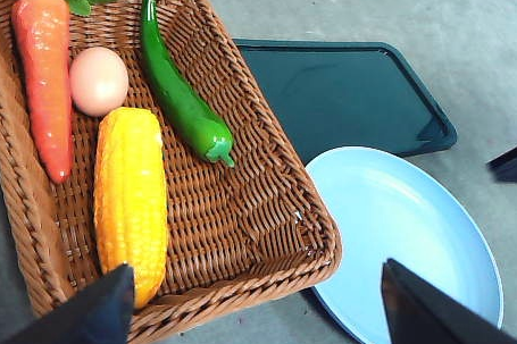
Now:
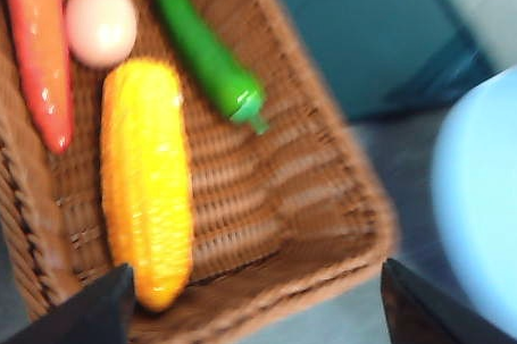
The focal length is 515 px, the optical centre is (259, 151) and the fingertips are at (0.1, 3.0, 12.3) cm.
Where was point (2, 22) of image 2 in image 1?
[18, 79]
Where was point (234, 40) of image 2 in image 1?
[211, 94]
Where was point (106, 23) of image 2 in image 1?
[103, 80]
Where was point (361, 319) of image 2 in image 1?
[316, 336]
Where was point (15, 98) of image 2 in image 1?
[26, 136]
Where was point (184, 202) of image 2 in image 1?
[162, 217]
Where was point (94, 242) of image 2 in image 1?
[86, 256]
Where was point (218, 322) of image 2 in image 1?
[184, 307]
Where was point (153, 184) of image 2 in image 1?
[136, 200]
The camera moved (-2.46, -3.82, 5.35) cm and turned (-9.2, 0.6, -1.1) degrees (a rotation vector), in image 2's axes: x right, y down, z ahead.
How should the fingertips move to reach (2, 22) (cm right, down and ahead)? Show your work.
Match in image 1: (18, 79)
Lens distortion: small
With the camera's turn undone = (18, 79) rotated by (9.2, -0.6, 1.1) degrees = (5, -14)
Shift in y = -14 - 22 = -36 px
Pixels from centre = -14 - 151 = -165 px
Depth = (focal length × move down - pixels from centre × move ahead) / shift = (515 × (-3.82) - (-165) × 5.35) / (-36) = (-1967.3 - (-882.75)) / (-36) = -1084.55 / (-36) = 30.1 cm
Right of the camera = (x - centre x) × depth / focal length = (2 - 259) × 30.1 / 515 = -15.0 cm
Down from the camera = (y - centre y) × depth / focal length = (22 - 151) × 30.1 / 515 = -7.5 cm
From the fingertips = (right, down, depth) - fingertips = (-15.0, -7.5, 30.1) - (0.1, 3.0, 12.3) = (-15.1, -10.5, 17.8) cm
Between the fingers? no
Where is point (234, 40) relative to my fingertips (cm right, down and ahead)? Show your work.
Match in image 1: (211, 94)
Lens distortion: small
With the camera's turn undone = (211, 94) rotated by (9.2, -0.6, 1.1) degrees = (206, 7)
Shift in y = 7 - 40 = -33 px
Pixels from centre = 7 - 151 = -144 px
Depth = (focal length × move down - pixels from centre × move ahead) / shift = (515 × (-3.82) - (-144) × 5.35) / (-33) = (-1967.3 - (-770.4)) / (-33) = -1196.9 / (-33) = 36.3 cm
Right of the camera = (x - centre x) × depth / focal length = (234 - 259) × 36.3 / 515 = -1.8 cm
Down from the camera = (y - centre y) × depth / focal length = (40 - 151) × 36.3 / 515 = -7.8 cm
From the fingertips = (right, down, depth) - fingertips = (-1.8, -7.8, 36.3) - (0.1, 3.0, 12.3) = (-1.9, -10.8, 24.0) cm
Between the fingers? no
